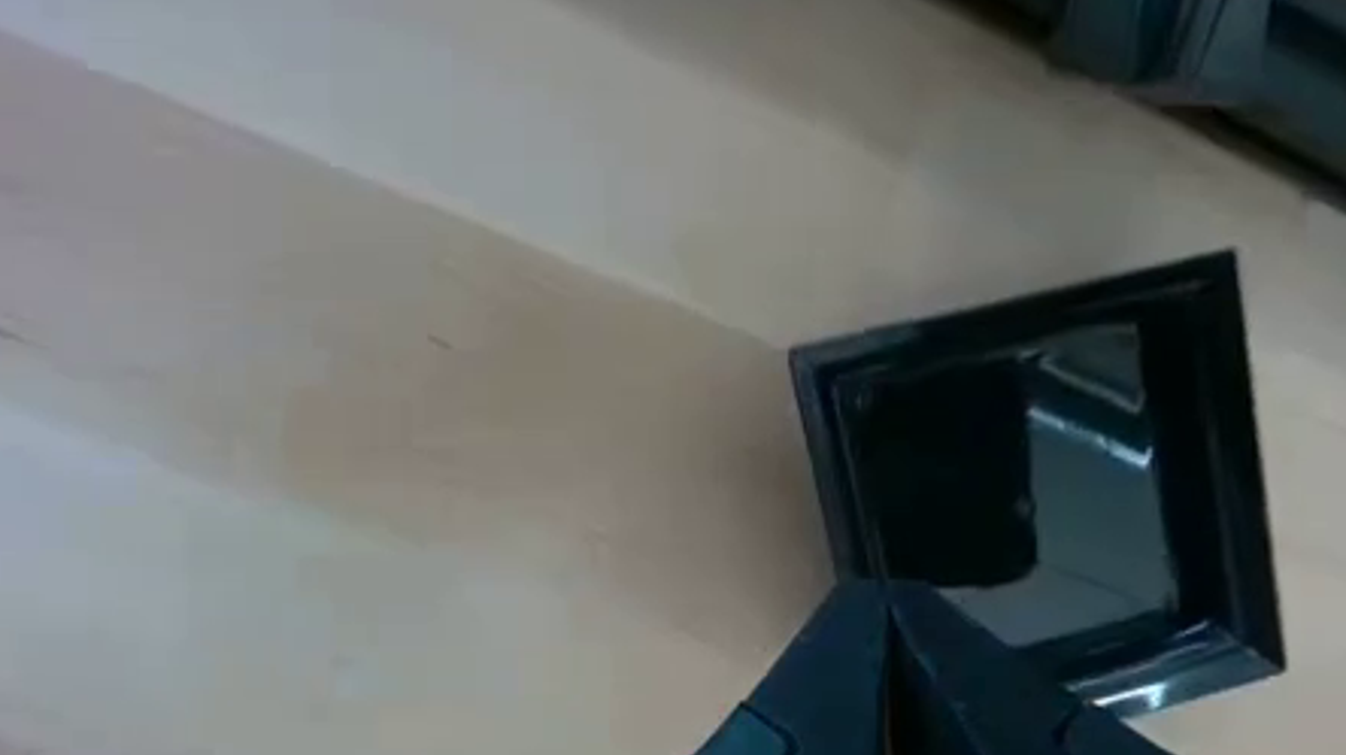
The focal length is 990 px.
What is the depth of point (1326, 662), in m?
0.16
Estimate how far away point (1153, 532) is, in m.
0.15
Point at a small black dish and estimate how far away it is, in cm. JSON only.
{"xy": [1029, 426], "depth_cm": 14.4}
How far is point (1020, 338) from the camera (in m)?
0.14
